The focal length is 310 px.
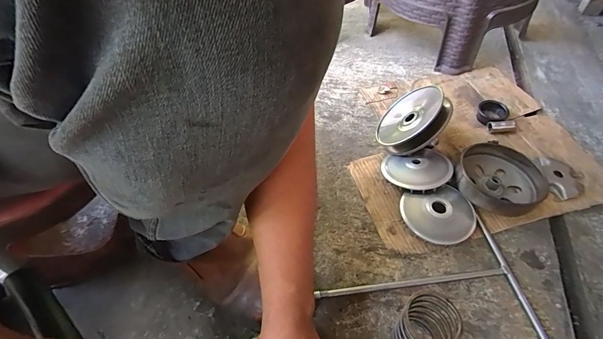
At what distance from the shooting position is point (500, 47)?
0.813m

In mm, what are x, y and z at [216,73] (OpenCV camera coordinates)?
(-27, -31, 101)

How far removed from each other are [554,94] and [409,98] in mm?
386

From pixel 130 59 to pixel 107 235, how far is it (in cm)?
54.2

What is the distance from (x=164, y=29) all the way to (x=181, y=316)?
0.448 meters

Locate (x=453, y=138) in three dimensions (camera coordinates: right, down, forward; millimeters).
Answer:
(297, -60, 612)

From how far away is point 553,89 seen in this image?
72.0 centimetres

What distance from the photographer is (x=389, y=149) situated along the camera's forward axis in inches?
23.42

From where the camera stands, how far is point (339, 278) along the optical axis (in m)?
0.459

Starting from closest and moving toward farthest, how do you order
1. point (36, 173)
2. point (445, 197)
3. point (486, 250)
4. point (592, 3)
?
point (36, 173) → point (486, 250) → point (445, 197) → point (592, 3)

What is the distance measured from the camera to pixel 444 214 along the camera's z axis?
482 mm

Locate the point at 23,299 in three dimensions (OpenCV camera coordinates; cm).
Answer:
(-26.9, 12.6, 30.4)

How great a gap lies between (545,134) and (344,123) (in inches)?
15.38

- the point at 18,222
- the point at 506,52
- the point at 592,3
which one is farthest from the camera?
the point at 592,3

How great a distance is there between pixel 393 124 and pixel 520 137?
25.0 cm

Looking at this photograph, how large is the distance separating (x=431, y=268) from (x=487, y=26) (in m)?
0.557

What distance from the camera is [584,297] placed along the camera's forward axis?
426mm

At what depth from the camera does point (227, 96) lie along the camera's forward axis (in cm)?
11.0

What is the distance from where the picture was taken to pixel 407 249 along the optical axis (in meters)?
0.476

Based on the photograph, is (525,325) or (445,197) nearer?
(525,325)

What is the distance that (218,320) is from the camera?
0.434 m

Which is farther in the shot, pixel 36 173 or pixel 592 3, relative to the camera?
pixel 592 3

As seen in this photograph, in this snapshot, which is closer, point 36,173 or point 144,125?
point 144,125
